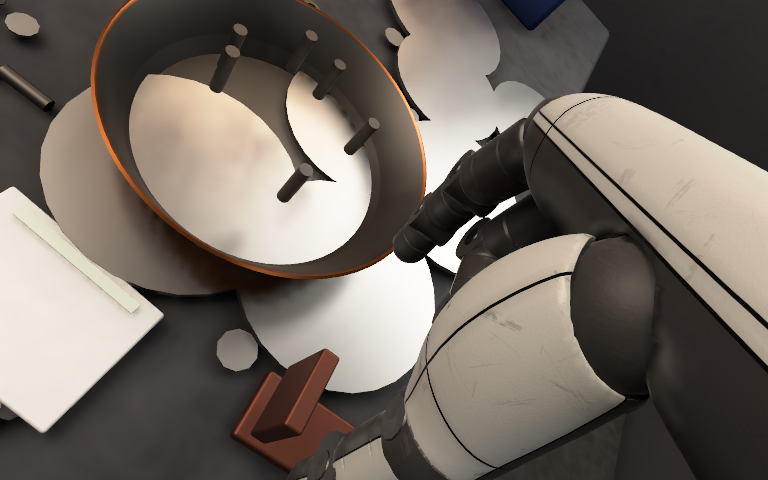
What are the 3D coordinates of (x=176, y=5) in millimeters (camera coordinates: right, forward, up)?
(-158, 390, 178)

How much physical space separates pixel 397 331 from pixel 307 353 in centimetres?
8.4

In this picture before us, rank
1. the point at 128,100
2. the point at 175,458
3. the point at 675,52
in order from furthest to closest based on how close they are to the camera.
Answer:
the point at 675,52
the point at 128,100
the point at 175,458

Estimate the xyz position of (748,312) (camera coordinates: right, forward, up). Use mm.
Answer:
(53, 75, -11)

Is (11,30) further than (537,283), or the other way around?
(11,30)

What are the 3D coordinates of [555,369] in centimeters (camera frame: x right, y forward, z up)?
(3.3, 10.0, -2.5)

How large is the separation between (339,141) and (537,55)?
451mm

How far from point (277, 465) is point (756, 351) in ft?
1.052

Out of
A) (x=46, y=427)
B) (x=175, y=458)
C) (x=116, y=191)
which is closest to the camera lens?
(x=46, y=427)

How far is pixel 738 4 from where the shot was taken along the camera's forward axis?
1.658 m

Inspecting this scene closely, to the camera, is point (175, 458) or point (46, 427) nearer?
point (46, 427)

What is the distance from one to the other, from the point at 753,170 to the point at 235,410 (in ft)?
1.067

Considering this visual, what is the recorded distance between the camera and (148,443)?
12.19 inches

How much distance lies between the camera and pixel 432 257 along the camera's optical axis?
478 mm

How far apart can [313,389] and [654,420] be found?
1.674m

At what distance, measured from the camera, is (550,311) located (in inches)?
3.91

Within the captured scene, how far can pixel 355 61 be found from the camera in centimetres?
47.4

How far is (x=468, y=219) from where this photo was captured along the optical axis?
0.240m

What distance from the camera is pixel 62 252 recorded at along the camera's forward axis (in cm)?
31.2

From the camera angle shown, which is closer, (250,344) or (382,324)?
(250,344)

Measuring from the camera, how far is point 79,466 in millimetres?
287

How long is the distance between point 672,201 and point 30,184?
0.367 m

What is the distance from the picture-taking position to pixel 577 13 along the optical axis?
92.3 cm
